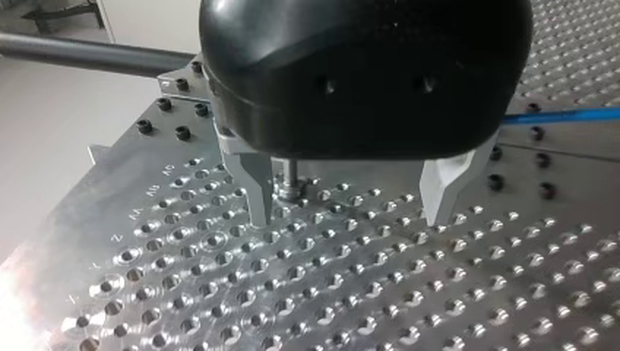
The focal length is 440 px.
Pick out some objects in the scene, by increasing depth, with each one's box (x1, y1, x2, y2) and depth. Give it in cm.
- metal bolt: [278, 159, 303, 200], 26.8 cm
- black screw: [538, 183, 557, 200], 26.9 cm
- black screw: [487, 174, 504, 192], 27.4 cm
- black screw: [535, 154, 551, 168], 29.2 cm
- black screw: [490, 146, 503, 161], 29.5 cm
- black screw: [175, 126, 190, 140], 31.1 cm
- black screw: [529, 126, 545, 142], 31.3 cm
- black screw: [136, 120, 152, 135], 31.5 cm
- black screw: [194, 104, 209, 117], 33.2 cm
- black screw: [156, 98, 173, 111], 33.7 cm

